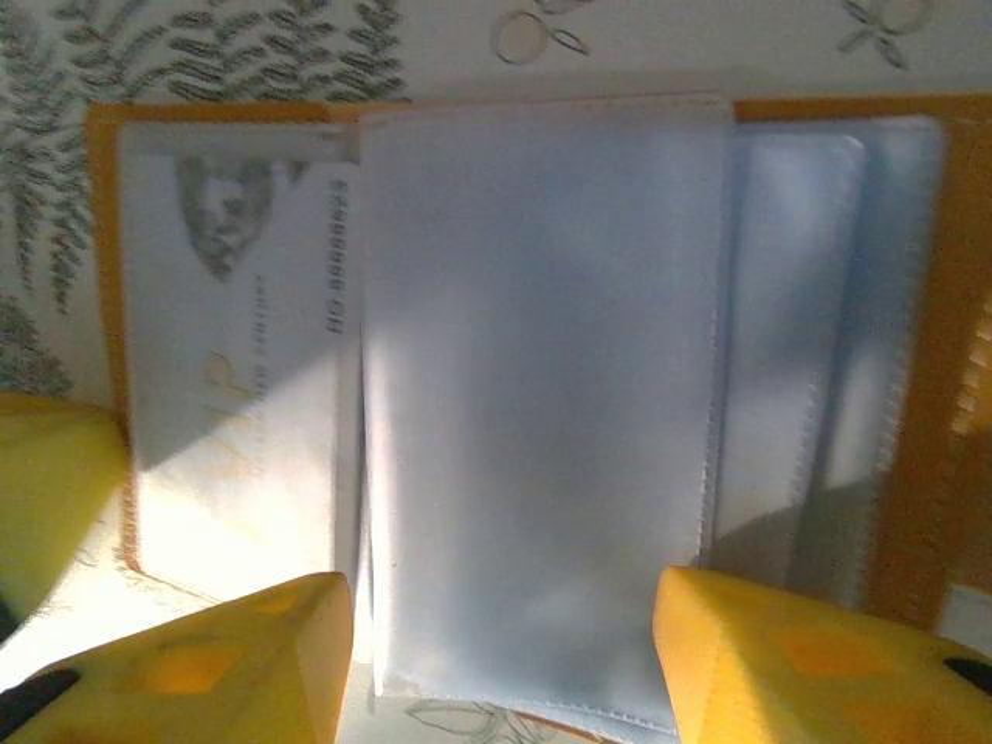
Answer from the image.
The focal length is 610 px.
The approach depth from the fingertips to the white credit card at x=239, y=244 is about 3.8 centimetres.
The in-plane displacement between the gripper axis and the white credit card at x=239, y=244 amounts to 4.7 centimetres to the left and 4.7 centimetres up.
